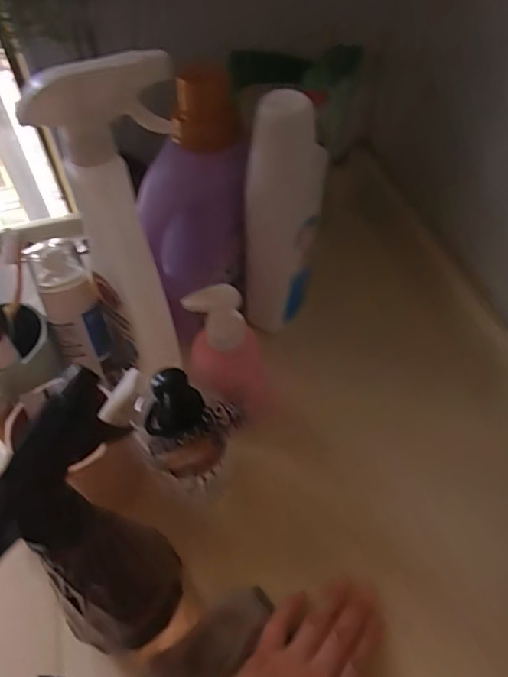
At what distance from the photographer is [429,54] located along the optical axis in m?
0.607

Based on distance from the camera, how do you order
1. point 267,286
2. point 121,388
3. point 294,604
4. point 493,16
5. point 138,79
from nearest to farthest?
point 138,79, point 121,388, point 294,604, point 267,286, point 493,16

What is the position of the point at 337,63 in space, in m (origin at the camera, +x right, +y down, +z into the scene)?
(0.079, -0.261, 0.472)

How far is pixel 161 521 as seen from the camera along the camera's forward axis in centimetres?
40.4

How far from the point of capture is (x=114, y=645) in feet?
1.071

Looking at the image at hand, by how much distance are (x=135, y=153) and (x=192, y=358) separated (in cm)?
24.2

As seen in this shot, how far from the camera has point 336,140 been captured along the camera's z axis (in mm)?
573

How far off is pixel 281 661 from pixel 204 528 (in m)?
0.112

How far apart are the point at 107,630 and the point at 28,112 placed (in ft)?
1.022

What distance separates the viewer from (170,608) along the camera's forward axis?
351 millimetres

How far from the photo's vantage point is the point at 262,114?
360 millimetres

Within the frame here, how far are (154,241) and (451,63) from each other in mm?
454

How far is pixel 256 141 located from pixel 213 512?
0.298 meters

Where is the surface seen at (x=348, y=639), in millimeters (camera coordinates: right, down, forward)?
(68, 217, 357)

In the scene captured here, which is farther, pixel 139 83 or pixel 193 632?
pixel 193 632

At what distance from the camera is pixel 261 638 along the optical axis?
354mm

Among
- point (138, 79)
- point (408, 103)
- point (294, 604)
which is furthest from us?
point (408, 103)

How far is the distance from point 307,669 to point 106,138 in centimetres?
37.6

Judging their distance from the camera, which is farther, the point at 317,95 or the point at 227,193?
the point at 317,95

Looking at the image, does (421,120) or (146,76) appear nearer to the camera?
(146,76)

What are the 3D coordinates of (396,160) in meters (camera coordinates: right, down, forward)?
(0.204, -0.256, 0.713)

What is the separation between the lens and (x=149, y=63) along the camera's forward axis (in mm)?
288

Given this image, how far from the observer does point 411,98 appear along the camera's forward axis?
0.648 meters
